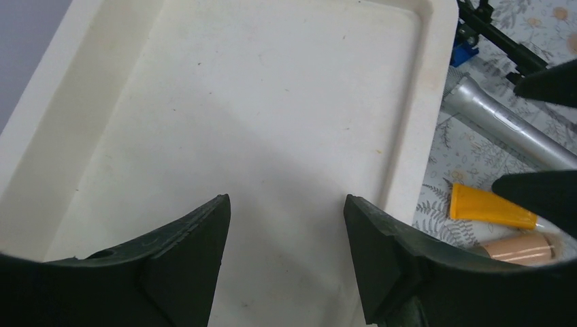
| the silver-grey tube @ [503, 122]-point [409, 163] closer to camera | point [409, 163] |
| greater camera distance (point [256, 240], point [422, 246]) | point [256, 240] |
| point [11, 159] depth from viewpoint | 147 mm |
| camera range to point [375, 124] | 162 mm |
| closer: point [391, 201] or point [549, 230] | point [391, 201] |
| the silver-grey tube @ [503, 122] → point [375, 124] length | 286 mm |
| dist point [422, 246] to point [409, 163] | 73 mm |
